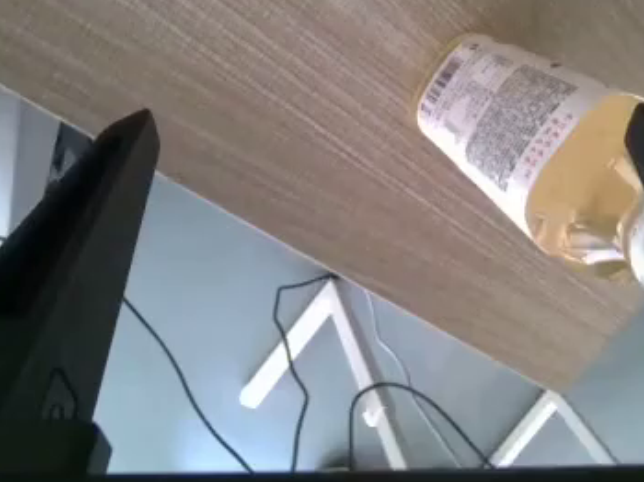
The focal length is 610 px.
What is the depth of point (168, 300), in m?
1.126
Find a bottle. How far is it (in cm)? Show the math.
Pixel: (521, 118)
Edges: (540, 249), (608, 89)
Apparent span = sqrt((608 - 540)^2 + (249 - 89)^2) = 174 px
Real span: about 6.0 cm
Distance = focal length * real span / apparent span = 610 * 6.0 / 174 = 21.0 cm
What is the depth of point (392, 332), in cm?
134.5
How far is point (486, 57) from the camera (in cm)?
27.7
